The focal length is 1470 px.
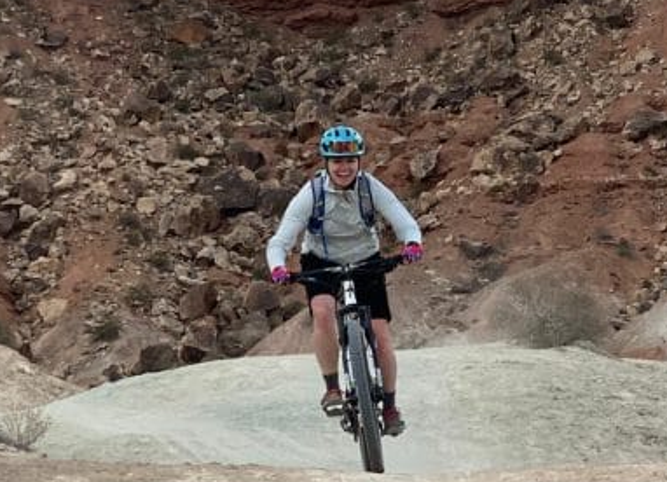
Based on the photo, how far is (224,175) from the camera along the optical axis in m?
35.9

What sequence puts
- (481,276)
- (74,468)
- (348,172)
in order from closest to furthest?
(74,468)
(348,172)
(481,276)

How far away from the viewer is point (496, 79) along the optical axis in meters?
37.9

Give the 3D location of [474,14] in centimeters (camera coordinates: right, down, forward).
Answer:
(401, -646, 4242)

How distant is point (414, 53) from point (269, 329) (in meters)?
13.3

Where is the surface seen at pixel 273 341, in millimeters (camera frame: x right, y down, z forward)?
(-1209, 2012, 29346)

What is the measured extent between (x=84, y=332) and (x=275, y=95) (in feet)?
38.3

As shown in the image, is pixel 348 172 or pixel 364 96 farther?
pixel 364 96

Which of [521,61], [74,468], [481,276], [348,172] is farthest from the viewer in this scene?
[521,61]

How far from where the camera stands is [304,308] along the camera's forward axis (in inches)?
1224

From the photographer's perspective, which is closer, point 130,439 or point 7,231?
point 130,439

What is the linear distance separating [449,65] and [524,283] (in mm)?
11130

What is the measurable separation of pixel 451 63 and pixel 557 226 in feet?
29.0

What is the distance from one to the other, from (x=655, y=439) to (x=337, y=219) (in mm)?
3868

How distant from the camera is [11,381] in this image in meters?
17.6

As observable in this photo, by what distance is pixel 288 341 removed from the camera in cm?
2880

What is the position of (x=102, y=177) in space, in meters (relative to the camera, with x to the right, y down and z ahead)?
(-5.64, -1.55, 35.70)

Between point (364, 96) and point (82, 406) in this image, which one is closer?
point (82, 406)

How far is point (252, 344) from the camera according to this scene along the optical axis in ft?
101

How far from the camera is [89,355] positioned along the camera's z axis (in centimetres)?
3007

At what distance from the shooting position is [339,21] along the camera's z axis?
43530mm

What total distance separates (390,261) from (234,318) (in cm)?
2307

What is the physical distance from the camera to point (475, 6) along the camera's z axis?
42494mm
